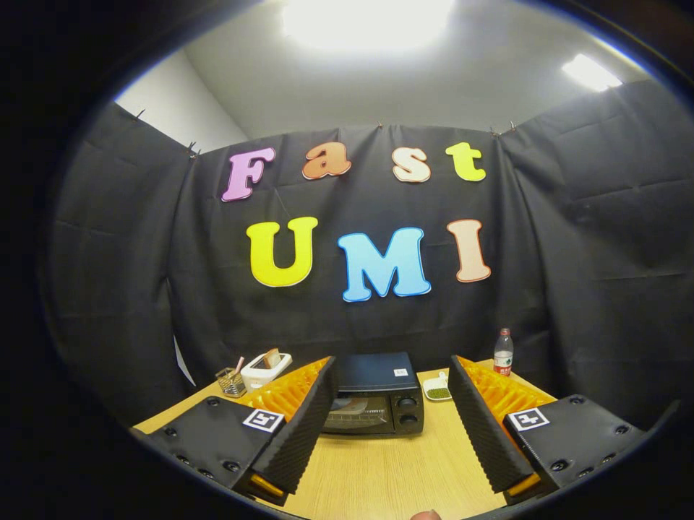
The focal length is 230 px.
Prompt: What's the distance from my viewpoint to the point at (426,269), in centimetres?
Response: 92.6 centimetres

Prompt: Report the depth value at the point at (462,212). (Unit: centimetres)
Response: 95.6 centimetres

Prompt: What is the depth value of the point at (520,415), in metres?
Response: 0.048 metres

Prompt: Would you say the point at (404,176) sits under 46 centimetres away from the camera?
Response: No

